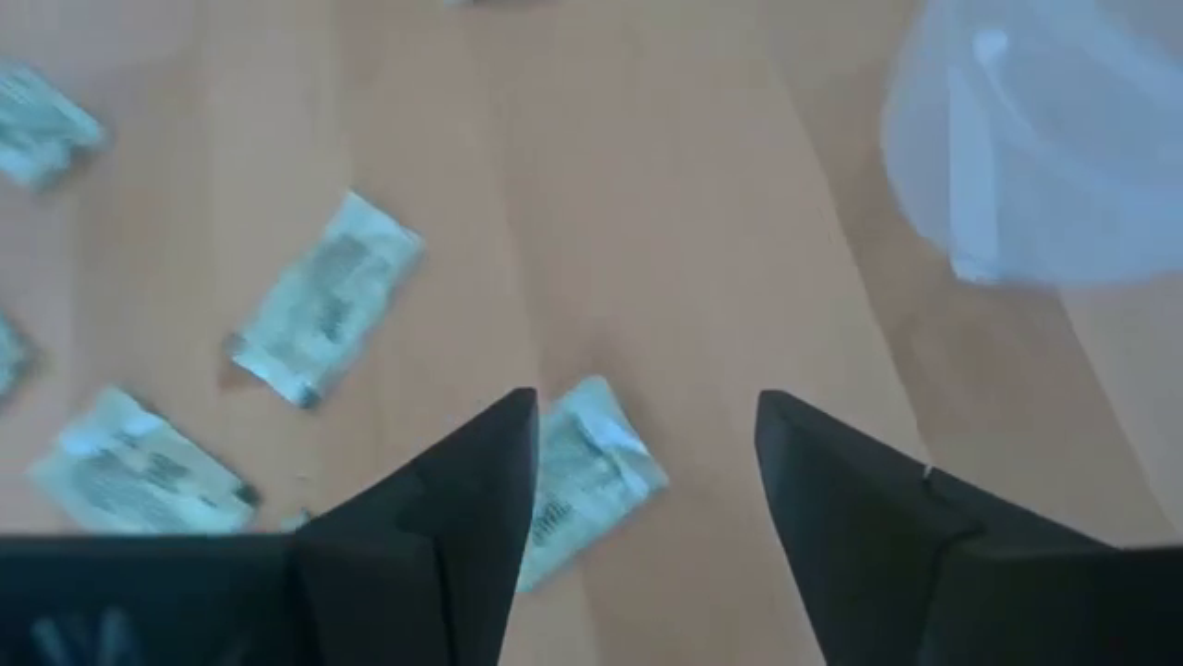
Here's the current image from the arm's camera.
Would moving the pinched packet at (298,345) a bit to the left, as the camera sees it, bring it sideways closer to the green packet at (601,474)?
Options: yes | no
=> no
Suppose the green packet at (601,474) is to be moved into the pinched packet at (298,345)'s column of the photo. Is the needed shift toward the right?
Options: no | yes
=> no
In a top-to-bottom list of what's in the photo, would the pinched packet at (298,345) be placed after the green packet at (601,474)?
Options: no | yes
=> no
